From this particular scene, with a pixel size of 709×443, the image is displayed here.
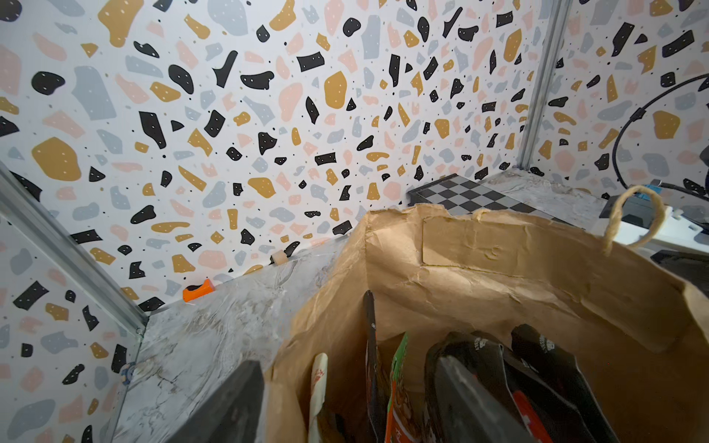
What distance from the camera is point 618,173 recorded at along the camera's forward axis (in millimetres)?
643

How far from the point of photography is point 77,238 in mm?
451

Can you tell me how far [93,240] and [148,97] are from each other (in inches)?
10.70

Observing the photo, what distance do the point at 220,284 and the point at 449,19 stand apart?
0.79 metres

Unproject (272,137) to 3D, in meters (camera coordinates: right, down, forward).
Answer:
(-0.163, -0.182, 0.518)

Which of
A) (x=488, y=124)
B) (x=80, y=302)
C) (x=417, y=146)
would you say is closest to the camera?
(x=80, y=302)

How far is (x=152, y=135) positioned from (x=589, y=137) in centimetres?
102.7

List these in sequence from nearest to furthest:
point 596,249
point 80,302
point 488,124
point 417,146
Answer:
1. point 596,249
2. point 80,302
3. point 417,146
4. point 488,124

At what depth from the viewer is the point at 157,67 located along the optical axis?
1.306 feet

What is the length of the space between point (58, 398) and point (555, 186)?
3.684ft

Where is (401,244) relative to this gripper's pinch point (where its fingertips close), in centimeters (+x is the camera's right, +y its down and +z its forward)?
(4.4, -3.9, 11.9)

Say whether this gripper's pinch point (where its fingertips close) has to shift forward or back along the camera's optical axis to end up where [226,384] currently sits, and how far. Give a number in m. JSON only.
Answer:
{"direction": "back", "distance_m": 0.017}

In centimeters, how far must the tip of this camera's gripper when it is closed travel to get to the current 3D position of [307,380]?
7.7

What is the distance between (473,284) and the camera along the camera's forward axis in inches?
8.14

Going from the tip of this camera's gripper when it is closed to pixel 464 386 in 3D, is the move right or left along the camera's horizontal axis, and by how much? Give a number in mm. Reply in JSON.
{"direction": "right", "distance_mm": 35}

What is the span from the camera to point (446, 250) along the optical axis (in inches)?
8.22

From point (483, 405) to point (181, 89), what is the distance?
0.55 metres

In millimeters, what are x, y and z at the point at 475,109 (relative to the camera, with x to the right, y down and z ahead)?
(349, -318, 695)

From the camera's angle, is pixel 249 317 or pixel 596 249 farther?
pixel 249 317

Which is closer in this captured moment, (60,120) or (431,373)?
(431,373)

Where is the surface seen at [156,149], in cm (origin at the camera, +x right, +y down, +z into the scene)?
(-34.6, -13.6, 44.3)

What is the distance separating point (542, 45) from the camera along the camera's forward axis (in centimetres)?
68.5

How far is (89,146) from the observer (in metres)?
0.40

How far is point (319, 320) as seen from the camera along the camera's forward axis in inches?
6.21

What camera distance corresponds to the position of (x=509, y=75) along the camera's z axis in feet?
2.25

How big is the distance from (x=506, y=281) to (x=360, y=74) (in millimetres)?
499

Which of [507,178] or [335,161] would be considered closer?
[335,161]
